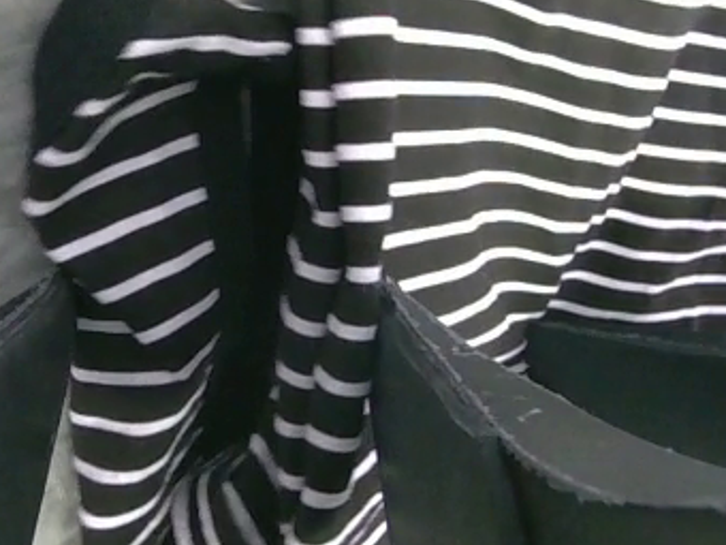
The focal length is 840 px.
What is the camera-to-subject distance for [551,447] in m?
0.082

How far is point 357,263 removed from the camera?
14.6 centimetres

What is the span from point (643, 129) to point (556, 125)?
31 mm

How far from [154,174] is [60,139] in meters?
0.019

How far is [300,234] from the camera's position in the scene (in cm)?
15.0

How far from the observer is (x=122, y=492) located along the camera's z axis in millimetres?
160

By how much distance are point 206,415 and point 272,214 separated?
0.146ft

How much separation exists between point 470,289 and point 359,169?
6.6cm

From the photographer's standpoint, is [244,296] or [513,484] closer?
[513,484]

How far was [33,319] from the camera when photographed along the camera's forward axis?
4.87 inches

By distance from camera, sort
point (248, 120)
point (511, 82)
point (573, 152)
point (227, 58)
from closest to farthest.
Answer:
point (227, 58) → point (248, 120) → point (511, 82) → point (573, 152)

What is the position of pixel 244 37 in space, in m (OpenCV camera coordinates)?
(-0.019, -0.038, 0.132)

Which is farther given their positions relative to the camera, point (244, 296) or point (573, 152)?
point (573, 152)

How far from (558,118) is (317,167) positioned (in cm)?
7.7

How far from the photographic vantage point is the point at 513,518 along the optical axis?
0.240 ft

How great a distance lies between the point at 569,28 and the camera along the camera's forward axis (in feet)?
0.611

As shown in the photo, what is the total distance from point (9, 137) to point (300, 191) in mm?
51

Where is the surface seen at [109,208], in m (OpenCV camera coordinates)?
(-0.043, -0.011, 0.136)

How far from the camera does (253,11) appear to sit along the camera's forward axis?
0.134 metres

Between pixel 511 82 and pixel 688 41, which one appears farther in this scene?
pixel 688 41

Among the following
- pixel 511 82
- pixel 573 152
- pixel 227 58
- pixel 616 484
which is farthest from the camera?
pixel 573 152

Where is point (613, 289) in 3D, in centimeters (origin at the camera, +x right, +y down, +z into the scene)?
(6.7, 0.4, 23.8)

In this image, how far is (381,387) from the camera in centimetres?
13.8
